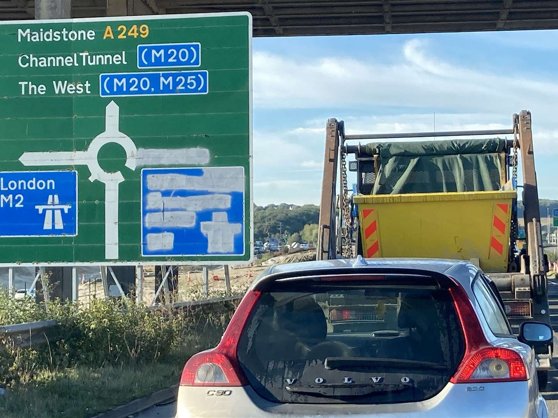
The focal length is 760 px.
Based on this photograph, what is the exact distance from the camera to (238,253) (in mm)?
11241

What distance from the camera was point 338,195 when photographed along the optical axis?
1232 cm

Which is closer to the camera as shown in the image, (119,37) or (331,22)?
(119,37)

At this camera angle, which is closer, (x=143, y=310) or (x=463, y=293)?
(x=463, y=293)

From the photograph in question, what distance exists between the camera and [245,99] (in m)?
11.3

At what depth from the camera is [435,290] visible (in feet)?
12.5

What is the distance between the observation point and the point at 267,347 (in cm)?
386

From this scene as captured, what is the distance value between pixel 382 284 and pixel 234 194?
7486 millimetres

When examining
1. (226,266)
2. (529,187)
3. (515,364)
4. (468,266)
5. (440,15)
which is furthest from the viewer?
(440,15)

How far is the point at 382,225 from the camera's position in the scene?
426 inches

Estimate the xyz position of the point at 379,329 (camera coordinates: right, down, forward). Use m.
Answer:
(0.54, 0.65, 4.16)

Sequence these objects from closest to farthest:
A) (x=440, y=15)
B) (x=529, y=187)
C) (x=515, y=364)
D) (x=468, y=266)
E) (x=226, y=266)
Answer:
(x=515, y=364) → (x=468, y=266) → (x=529, y=187) → (x=226, y=266) → (x=440, y=15)

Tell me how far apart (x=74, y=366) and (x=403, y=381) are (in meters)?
6.92

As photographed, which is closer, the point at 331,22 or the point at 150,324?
the point at 150,324

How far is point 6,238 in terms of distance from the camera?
11411mm

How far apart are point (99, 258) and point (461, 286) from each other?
841cm

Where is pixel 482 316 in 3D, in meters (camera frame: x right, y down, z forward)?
(1.01, 0.54, 3.82)

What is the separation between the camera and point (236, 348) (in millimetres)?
3811

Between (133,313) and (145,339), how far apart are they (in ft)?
1.42

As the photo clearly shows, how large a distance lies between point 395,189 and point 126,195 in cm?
409

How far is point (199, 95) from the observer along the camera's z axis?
37.3 ft

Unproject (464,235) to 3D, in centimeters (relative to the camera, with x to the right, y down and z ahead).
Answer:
(257, 36, 1063)

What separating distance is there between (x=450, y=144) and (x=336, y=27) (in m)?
11.8
